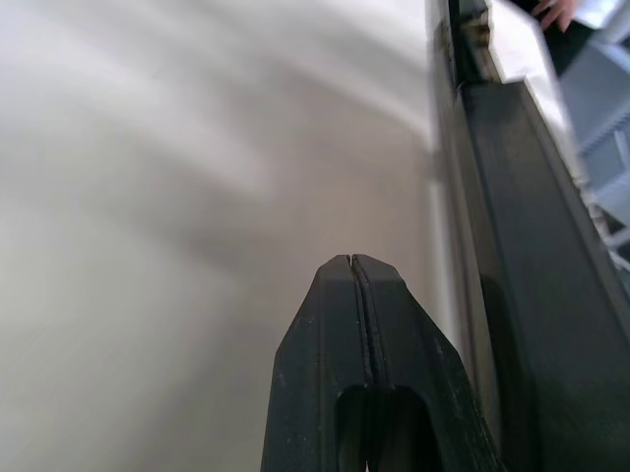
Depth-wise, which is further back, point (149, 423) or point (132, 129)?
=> point (132, 129)
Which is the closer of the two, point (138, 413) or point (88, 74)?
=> point (138, 413)
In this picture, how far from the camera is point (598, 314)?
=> about 7 cm
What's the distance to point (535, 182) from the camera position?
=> about 10 cm
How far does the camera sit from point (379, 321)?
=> about 7 cm
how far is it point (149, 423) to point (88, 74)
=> about 12 cm
